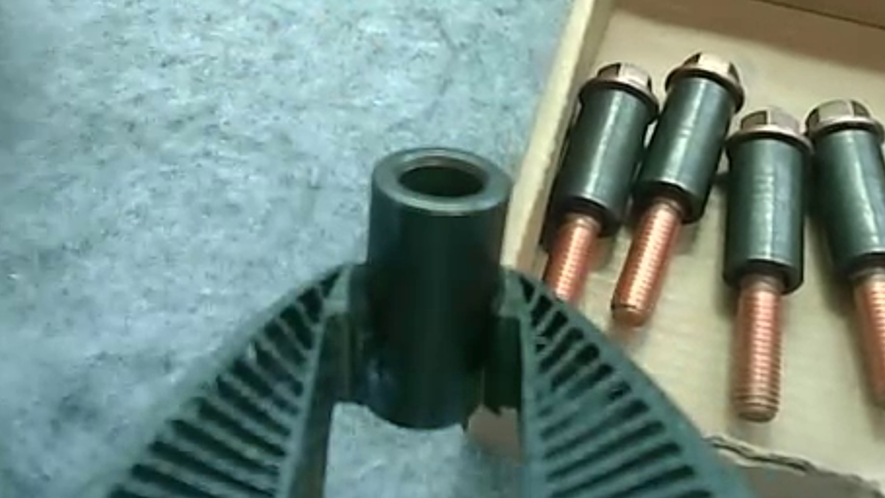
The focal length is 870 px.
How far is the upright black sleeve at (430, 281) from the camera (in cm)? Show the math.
Physical span ≈ 3.8 cm
Edge pixels: (415, 429), (444, 148)
Span in the image = √((444 - 415)² + (429 - 148)²) = 282 px
Distance = focal length · physical span / span in the image = 870 · 3.8 / 282 = 11.7 cm
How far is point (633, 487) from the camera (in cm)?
8.5
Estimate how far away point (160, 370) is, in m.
0.192
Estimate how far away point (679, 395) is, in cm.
19.3
